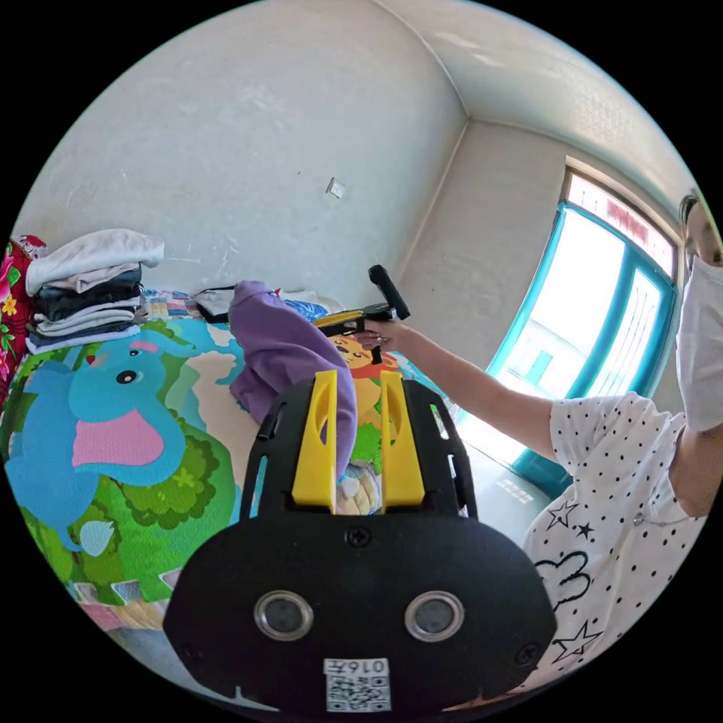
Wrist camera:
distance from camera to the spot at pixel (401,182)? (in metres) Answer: Roughly 1.202 metres from the viewpoint.
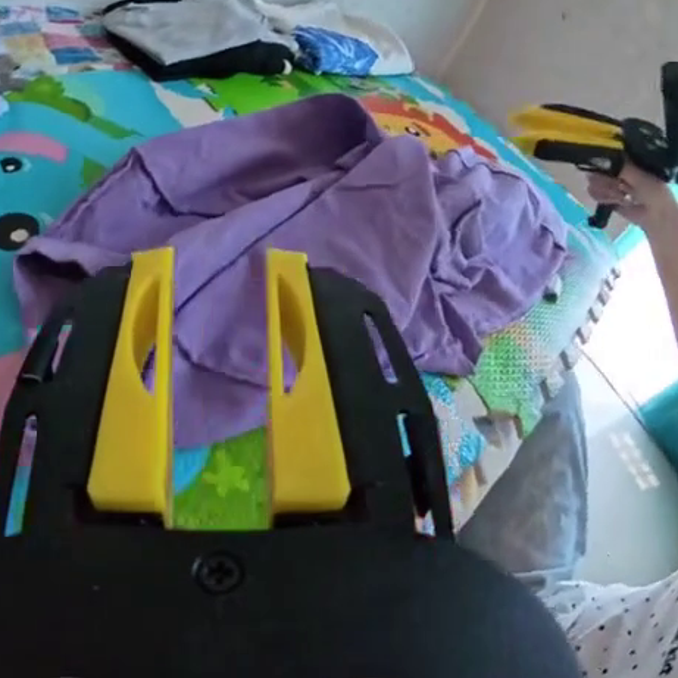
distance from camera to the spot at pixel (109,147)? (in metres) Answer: Roughly 0.371 metres from the viewpoint.
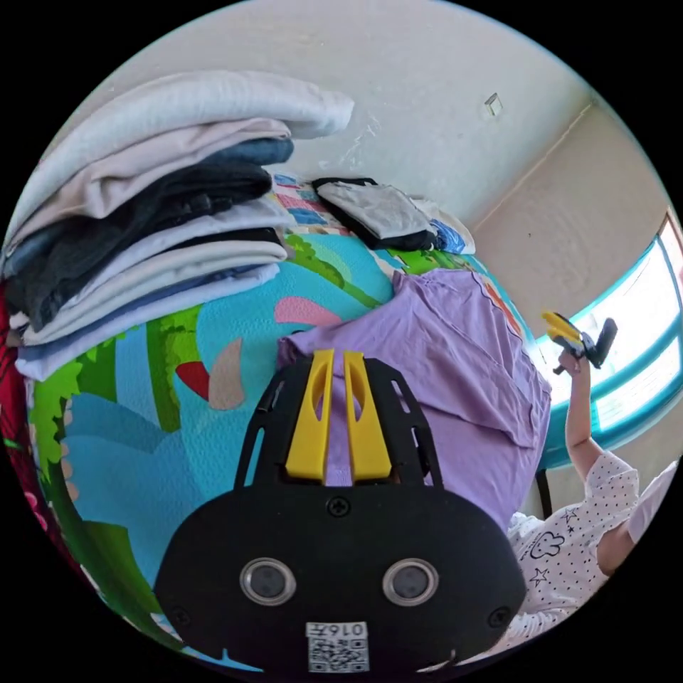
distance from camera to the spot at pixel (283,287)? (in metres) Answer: Roughly 0.254 metres from the viewpoint.
